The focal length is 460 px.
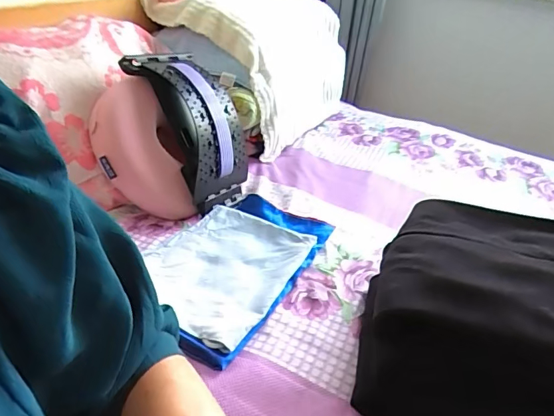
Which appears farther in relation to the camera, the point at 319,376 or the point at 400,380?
the point at 319,376

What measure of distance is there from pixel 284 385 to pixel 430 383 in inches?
6.49

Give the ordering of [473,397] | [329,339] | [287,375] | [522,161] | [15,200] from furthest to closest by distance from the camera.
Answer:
[522,161], [329,339], [287,375], [473,397], [15,200]

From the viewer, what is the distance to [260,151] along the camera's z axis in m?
1.02

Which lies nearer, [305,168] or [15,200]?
[15,200]

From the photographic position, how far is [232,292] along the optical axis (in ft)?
2.13

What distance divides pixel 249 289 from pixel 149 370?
1.197 ft

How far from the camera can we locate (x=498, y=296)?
0.43m

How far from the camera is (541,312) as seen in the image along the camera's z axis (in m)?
0.42

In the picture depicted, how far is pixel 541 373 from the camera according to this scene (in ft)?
1.37

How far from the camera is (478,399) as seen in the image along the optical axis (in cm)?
45.8

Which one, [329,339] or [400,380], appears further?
[329,339]

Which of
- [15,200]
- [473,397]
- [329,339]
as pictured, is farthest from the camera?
[329,339]

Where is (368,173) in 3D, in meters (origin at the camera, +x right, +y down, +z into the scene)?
(0.205, -0.078, 1.021)

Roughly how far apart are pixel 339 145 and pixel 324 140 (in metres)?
0.05

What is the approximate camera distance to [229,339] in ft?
1.83

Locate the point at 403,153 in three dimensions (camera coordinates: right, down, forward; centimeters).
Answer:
(31.5, -13.7, 113.4)

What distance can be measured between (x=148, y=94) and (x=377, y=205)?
0.49m

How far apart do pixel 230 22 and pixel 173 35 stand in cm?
15.1

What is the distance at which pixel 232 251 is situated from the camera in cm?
71.7

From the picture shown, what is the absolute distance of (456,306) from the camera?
1.368 ft

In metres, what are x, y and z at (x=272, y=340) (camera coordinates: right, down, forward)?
(-0.006, 0.171, 0.588)

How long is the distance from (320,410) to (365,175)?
602 mm
